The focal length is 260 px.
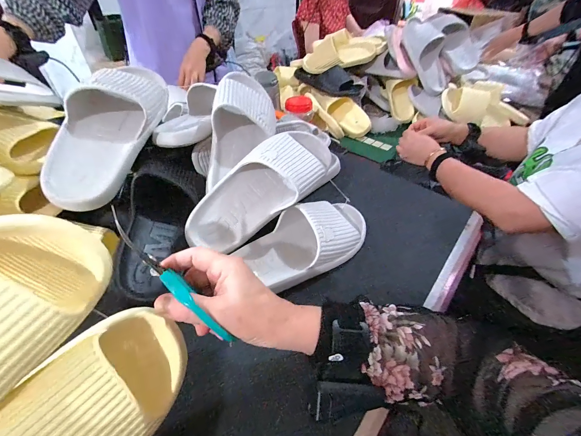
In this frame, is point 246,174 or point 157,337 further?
point 246,174

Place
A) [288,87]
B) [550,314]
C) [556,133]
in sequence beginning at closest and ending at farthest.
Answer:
1. [550,314]
2. [556,133]
3. [288,87]

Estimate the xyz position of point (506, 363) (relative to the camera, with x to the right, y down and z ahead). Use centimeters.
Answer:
(19.2, 13.0, 23.2)

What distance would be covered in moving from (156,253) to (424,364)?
34.4 centimetres

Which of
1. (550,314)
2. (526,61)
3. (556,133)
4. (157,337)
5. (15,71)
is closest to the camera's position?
(157,337)

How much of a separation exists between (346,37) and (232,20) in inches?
18.81

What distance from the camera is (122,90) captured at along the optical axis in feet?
1.237

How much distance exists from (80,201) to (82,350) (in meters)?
0.208

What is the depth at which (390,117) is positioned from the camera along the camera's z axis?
996 mm

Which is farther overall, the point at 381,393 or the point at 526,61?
the point at 526,61

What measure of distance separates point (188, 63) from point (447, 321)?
0.944 metres

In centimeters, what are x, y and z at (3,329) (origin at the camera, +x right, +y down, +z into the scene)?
(-17.8, 6.9, 16.1)

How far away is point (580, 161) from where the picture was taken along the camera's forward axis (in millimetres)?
600

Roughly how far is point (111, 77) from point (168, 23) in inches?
24.80

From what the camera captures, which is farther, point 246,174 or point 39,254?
point 246,174

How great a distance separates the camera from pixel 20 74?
0.421m

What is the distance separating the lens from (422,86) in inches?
38.25

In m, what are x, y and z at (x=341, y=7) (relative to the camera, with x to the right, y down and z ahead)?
(0.382, -1.576, 1.952)

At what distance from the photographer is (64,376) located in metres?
0.188

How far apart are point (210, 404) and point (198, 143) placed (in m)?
0.384

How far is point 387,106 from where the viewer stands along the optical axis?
1097mm

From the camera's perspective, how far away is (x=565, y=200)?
48.6cm

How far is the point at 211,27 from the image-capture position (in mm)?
861
